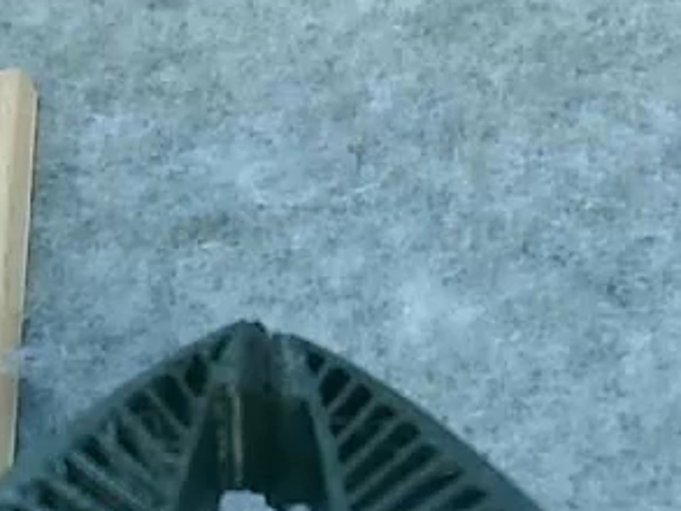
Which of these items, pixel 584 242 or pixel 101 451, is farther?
pixel 584 242

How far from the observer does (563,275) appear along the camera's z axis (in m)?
0.17

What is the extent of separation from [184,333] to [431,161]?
0.05m

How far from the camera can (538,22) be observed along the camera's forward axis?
0.20 metres

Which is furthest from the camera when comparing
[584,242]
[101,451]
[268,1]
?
[268,1]

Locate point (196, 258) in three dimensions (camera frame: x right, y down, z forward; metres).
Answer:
(-0.025, 0.001, 0.185)

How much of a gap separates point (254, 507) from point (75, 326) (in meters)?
0.04

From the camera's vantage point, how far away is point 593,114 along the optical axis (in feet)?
0.61

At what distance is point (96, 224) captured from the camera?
191mm

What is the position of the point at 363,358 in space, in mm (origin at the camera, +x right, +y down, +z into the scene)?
(4, 17, 174)

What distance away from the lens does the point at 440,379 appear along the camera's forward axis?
0.17 meters

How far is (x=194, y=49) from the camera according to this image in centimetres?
20.3

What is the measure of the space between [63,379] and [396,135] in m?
0.07

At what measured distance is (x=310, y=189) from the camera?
18.7 cm

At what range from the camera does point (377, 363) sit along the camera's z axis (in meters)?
0.17

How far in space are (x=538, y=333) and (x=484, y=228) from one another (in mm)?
20

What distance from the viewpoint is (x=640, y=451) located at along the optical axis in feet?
0.53

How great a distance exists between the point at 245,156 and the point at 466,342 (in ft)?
0.17

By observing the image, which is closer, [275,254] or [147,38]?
[275,254]

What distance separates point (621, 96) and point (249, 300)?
2.97 inches

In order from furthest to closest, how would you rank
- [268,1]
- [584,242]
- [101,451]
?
[268,1] > [584,242] > [101,451]

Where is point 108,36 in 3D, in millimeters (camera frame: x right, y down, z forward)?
(-47, -44, 207)
